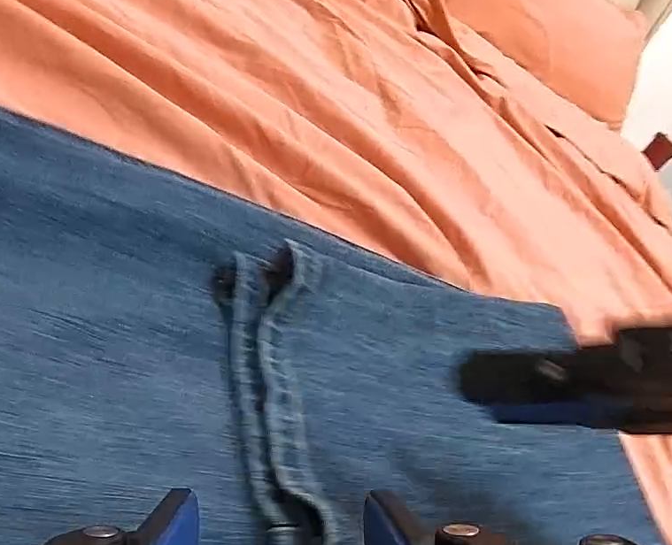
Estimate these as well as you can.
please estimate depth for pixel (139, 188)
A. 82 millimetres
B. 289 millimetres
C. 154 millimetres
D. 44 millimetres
B. 289 millimetres
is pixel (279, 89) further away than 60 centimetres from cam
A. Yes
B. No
B. No
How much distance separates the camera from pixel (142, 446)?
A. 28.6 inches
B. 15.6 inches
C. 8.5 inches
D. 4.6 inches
C. 8.5 inches
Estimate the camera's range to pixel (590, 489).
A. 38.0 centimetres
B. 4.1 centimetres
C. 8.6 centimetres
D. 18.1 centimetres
A. 38.0 centimetres
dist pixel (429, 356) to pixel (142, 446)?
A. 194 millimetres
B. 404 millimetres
A. 194 millimetres
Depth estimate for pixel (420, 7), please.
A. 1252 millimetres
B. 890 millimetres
B. 890 millimetres
